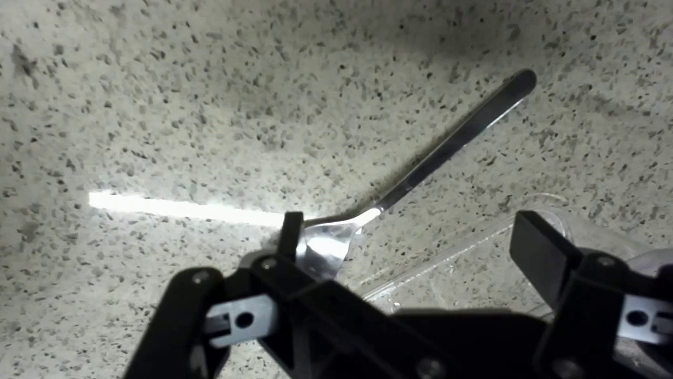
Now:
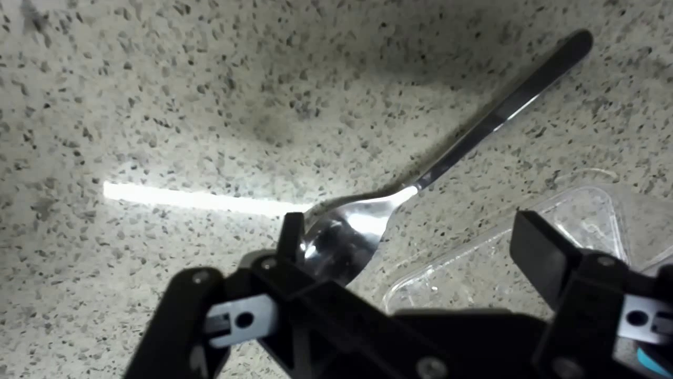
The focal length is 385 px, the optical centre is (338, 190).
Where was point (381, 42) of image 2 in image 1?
[341, 82]
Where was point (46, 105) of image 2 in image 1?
[33, 139]
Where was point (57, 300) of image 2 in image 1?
[40, 315]
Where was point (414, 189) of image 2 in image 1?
[376, 212]
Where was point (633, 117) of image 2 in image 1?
[578, 147]
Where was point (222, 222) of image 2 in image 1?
[195, 244]
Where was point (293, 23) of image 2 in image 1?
[259, 66]
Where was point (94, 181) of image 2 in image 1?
[77, 206]
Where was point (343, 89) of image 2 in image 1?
[306, 124]
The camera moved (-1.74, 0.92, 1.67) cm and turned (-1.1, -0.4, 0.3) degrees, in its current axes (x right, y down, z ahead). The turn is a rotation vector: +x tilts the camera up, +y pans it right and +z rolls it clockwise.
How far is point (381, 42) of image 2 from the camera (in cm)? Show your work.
Match in image 1: (341, 82)
Lens distortion: small
Corrected for the turn = (341, 82) rotated by (1.1, 0.4, -0.3) degrees = (343, 74)
Parallax in x = 343 - 381 = -38 px
Pixels from centre = 343 - 338 = 5 px
Depth = (focal length * move right - pixels from centre * move ahead) / parallax = (385 * (-1.74) - 5 * 1.67) / (-38) = (-669.9 - 8.35) / (-38) = -678.25 / (-38) = 17.8 cm
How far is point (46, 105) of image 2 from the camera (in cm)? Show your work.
Match in image 1: (33, 139)
Lens distortion: small
Corrected for the turn = (33, 139) rotated by (1.1, 0.4, -0.3) degrees = (36, 133)
Parallax in y = 133 - 105 = 28 px
Pixels from centre = 133 - 190 = -57 px
Depth = (focal length * move down - pixels from centre * move ahead) / parallax = (385 * 0.92 - (-57) * 1.67) / 28 = (354.2 - (-95.19)) / 28 = 449.39 / 28 = 16.0 cm
